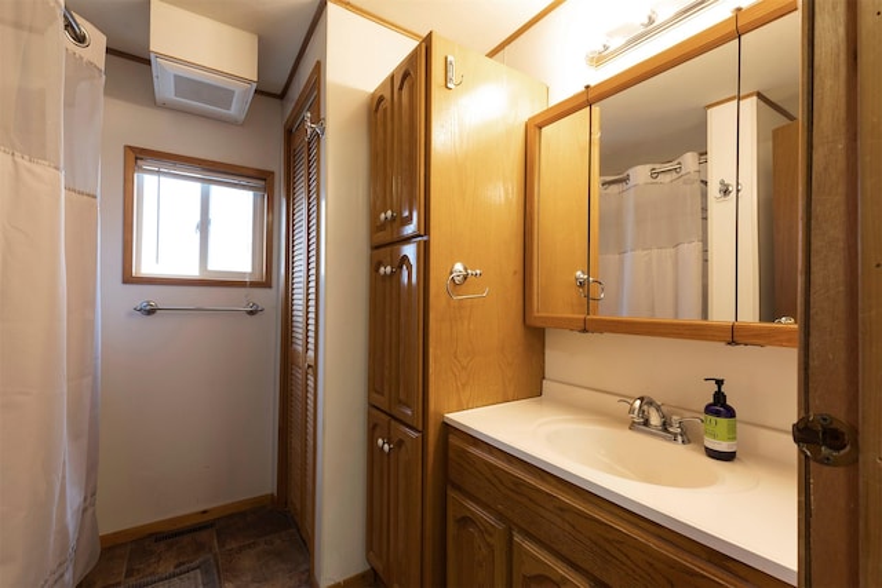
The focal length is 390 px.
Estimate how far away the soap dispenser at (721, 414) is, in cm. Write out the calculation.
Edge pixels: (720, 378), (719, 460)
Actual size ≈ 20.0 cm
Size in pixels = √((720 − 719)² + (460 − 378)²) = 82 px
Distance from the camera = focal length × actual size ÷ size in pixels = 390 × 20.0 ÷ 82 = 95.1 cm
